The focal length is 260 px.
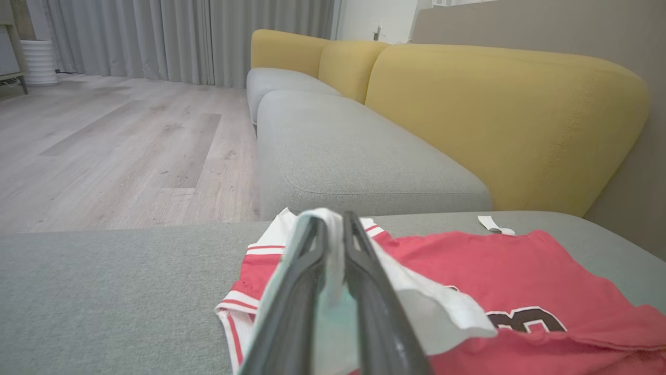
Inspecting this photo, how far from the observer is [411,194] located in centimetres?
55.6

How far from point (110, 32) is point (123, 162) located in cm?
252.2

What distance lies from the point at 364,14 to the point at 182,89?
6.395ft

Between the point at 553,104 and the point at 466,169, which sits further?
the point at 466,169

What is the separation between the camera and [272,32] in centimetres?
236.4

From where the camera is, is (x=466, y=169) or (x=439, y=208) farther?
(x=466, y=169)

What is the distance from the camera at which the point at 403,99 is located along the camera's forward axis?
1.135 metres

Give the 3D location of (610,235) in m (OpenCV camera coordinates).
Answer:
(0.526, 0.071, 0.457)

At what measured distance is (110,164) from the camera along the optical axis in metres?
1.104

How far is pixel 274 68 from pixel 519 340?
96.35 inches

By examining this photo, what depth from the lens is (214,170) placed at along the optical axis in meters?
1.203

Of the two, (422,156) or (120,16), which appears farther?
(120,16)

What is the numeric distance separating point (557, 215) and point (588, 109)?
25.0cm

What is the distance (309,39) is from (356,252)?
278.6 cm

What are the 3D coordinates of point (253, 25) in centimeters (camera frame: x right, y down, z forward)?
(-90.9, -198.8, 286.6)

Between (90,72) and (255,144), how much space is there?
2655 millimetres

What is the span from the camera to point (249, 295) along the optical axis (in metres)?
0.210

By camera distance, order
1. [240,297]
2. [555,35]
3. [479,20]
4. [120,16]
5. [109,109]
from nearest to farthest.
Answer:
[240,297] < [555,35] < [479,20] < [109,109] < [120,16]

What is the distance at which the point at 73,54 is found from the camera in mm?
2529

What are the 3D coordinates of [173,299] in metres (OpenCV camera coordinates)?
(-0.133, 0.084, 0.207)

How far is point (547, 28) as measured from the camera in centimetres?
84.7

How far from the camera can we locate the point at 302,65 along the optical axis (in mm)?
2433

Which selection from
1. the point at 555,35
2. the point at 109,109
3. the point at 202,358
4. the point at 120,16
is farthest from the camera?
the point at 120,16
